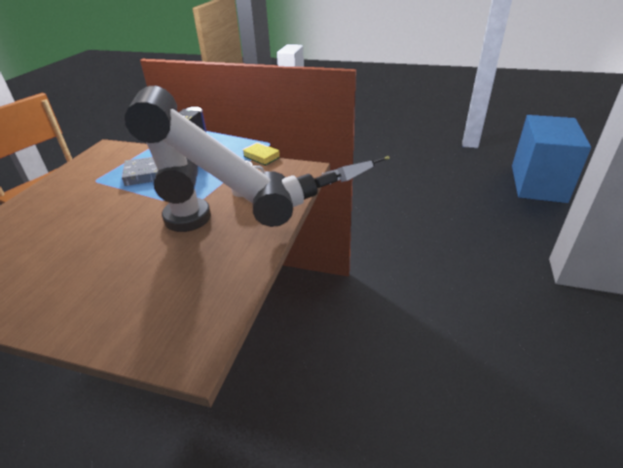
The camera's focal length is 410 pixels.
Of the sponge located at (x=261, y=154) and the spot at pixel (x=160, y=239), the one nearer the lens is the spot at pixel (x=160, y=239).
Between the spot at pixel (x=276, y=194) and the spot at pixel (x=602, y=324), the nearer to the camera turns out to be the spot at pixel (x=276, y=194).
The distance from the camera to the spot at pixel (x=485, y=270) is 219.3 cm.
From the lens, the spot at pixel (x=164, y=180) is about 102.6 cm away.
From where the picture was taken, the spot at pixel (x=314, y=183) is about 104.6 cm away.
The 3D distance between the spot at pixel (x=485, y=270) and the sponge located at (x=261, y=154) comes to 142.6 cm.
